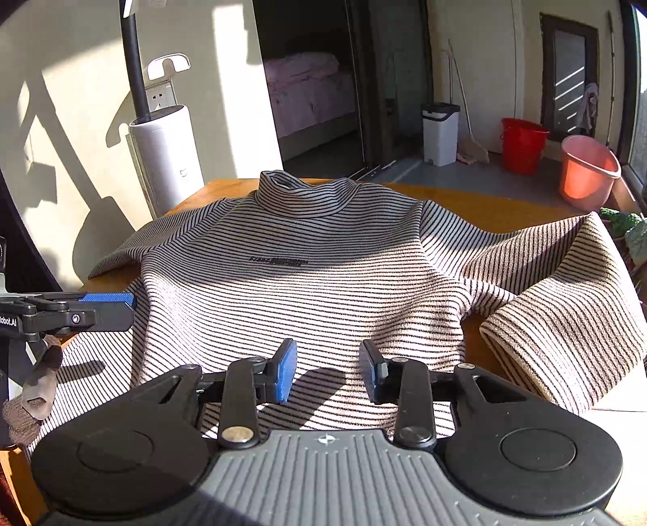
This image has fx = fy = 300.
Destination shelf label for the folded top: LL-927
### How much distance lies between the red bucket @ (522, 143) and the white bin @ (440, 133), point to point? Answer in m. Number only.
0.543

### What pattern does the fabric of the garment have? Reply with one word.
Striped

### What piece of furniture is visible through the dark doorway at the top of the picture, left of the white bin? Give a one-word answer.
Bed

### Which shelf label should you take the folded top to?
The folded top should go to the shelf labelled LL-927.

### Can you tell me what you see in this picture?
A striped long-sleeved top is spread out on a wooden table in front of my gripper, with buckets, a white bin and a bed in the background.

